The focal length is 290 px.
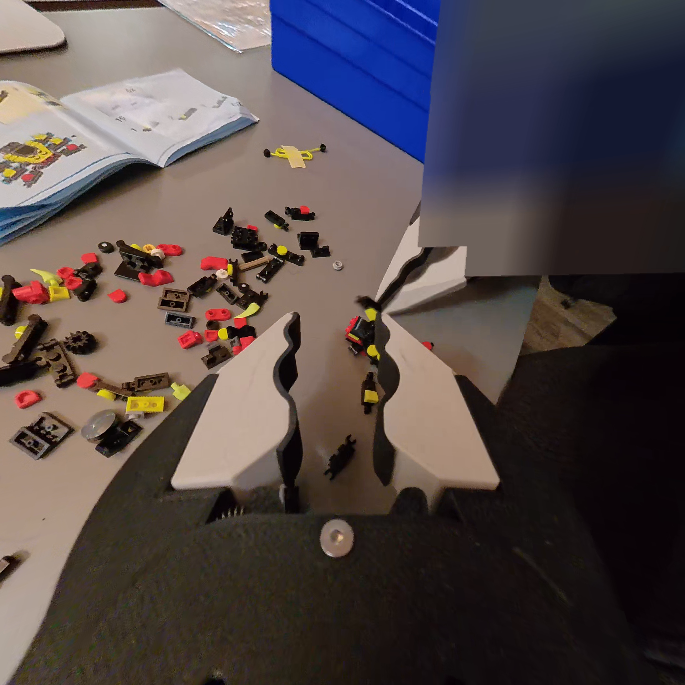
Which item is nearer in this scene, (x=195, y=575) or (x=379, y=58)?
(x=195, y=575)

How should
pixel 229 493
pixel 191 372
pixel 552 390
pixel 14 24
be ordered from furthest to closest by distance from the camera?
pixel 14 24 → pixel 552 390 → pixel 191 372 → pixel 229 493

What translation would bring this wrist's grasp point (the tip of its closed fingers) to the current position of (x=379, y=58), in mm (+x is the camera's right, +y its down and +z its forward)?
(40, -293, 159)

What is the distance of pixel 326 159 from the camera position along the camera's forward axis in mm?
318

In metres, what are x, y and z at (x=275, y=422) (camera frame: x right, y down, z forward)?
(-0.018, 0.021, 0.076)

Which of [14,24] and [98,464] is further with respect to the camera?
[14,24]

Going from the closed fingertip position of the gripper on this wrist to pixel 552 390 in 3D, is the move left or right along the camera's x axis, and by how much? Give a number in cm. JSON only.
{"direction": "right", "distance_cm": 16.7}

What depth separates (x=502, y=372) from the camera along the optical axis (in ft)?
0.820

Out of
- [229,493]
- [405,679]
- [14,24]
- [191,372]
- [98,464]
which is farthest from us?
[14,24]

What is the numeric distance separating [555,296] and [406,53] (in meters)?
1.720

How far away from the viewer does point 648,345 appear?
221 mm

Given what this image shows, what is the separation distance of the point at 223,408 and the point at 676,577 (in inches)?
7.79

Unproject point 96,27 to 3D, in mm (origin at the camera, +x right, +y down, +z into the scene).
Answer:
(-261, -335, 306)

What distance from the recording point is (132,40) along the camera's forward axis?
0.313 m

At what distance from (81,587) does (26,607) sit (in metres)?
0.127

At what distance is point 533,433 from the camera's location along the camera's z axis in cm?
20.3

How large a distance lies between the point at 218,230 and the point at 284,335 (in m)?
0.160

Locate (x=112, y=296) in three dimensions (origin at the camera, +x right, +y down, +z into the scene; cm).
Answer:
(-14.3, -2.8, 17.9)

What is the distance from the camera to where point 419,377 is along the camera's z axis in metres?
0.092

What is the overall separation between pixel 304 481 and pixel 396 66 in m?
0.413

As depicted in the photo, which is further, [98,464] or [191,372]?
[191,372]

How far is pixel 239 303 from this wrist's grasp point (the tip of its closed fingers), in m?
0.089

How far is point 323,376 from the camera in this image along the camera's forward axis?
19.9 cm

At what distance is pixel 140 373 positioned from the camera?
0.546ft

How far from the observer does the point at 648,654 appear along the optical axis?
4.53 inches

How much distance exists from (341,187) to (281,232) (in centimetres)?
10.1

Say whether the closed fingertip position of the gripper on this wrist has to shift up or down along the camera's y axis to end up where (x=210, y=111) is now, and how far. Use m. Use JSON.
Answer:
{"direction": "up", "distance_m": 0.215}
